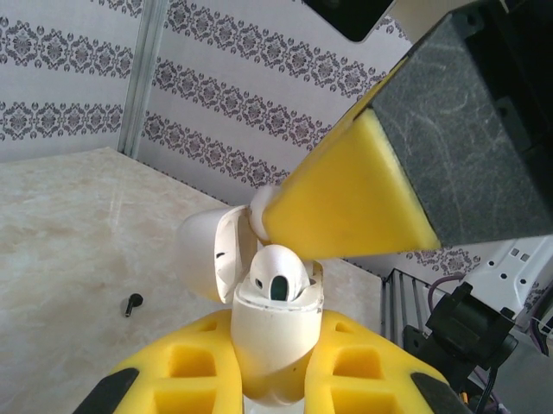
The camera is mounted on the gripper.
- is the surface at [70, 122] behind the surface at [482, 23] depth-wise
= yes
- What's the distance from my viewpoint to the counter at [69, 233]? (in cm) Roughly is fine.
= 49
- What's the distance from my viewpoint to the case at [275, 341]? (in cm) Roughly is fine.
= 7
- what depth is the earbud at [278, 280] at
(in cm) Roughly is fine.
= 7
